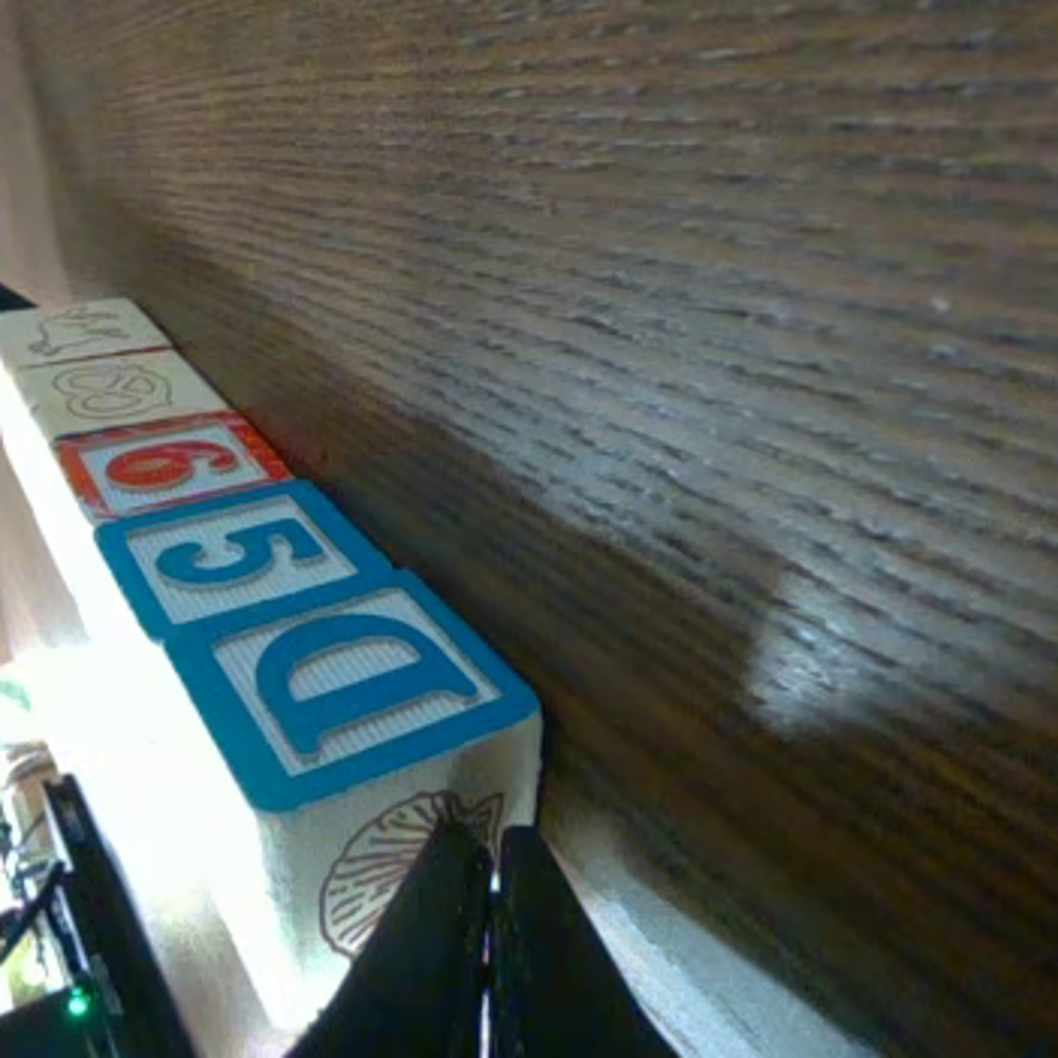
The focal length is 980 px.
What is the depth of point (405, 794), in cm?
9.0
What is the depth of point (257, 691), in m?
0.097
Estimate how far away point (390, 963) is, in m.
0.065
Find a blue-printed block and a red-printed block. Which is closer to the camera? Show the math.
Blue-printed block: pixel (209, 559), depth ≈ 12.0 cm
Red-printed block: pixel (143, 468), depth ≈ 14.0 cm
Compare the depths: 12.0 < 14.0
Closer: blue-printed block
